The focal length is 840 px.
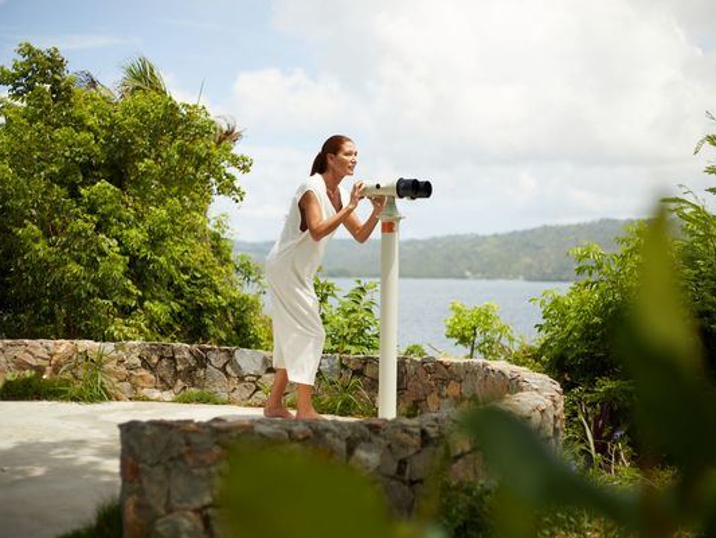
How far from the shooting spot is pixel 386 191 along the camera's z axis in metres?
5.11

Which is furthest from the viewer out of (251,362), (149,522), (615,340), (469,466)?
(251,362)

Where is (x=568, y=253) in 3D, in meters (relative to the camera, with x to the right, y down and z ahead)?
(1.98, -0.15, 7.81)

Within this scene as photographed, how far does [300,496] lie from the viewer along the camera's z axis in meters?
0.27

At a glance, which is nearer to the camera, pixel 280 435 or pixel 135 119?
pixel 280 435

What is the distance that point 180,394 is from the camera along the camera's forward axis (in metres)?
7.65

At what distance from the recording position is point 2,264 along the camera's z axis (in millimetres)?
10078

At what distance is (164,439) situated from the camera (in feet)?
11.7

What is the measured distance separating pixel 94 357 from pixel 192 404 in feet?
3.52

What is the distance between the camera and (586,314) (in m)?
7.29

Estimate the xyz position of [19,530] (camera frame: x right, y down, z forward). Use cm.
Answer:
(-152, 118, 381)

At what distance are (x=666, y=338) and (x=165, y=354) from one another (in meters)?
7.83

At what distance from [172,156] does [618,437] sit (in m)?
7.35

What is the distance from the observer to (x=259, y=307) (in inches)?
482

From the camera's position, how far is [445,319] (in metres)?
9.06

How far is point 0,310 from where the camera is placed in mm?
10093

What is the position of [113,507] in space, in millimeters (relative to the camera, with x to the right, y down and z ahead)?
(-1123, 1096, 3874)

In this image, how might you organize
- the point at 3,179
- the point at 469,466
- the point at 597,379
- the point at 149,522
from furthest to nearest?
the point at 3,179 → the point at 597,379 → the point at 469,466 → the point at 149,522

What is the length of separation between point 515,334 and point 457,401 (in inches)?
98.8

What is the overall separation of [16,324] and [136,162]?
2.85 meters

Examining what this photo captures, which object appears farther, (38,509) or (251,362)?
(251,362)

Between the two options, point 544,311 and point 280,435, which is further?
point 544,311

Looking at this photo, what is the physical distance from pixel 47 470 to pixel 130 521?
5.01 feet
